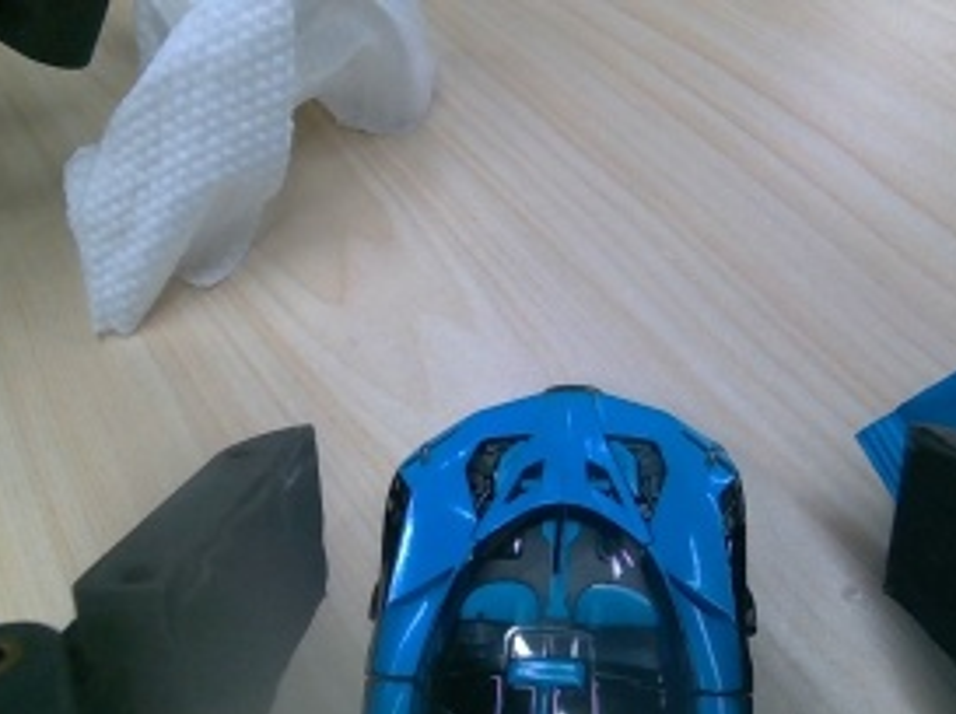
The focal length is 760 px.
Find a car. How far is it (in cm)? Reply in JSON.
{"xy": [562, 694], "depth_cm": 11.7}
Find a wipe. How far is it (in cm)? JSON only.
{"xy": [173, 183], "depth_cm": 18.6}
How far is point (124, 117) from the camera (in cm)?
18.3
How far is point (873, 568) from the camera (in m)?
0.151
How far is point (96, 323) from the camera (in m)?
0.202
